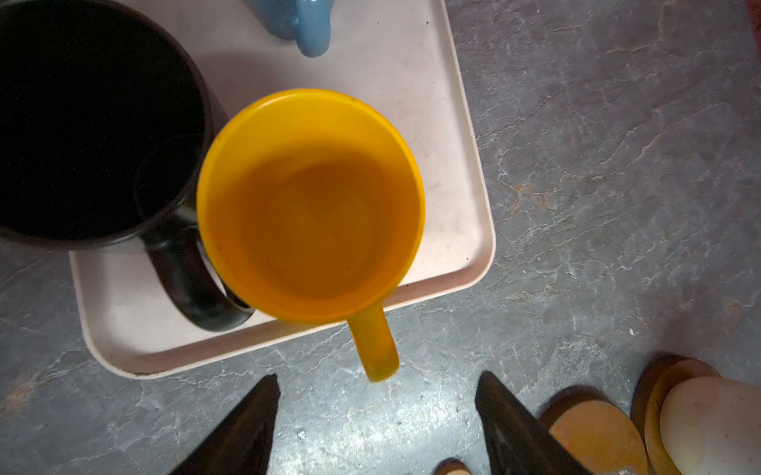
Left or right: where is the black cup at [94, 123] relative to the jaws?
left
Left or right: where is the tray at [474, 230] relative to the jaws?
right
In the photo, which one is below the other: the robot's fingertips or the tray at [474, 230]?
the robot's fingertips
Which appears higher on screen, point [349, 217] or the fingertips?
point [349, 217]
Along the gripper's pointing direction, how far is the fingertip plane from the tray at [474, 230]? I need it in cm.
13.4 cm
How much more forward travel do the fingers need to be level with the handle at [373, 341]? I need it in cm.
1.9 cm
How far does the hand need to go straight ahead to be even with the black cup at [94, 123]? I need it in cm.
7.8 cm
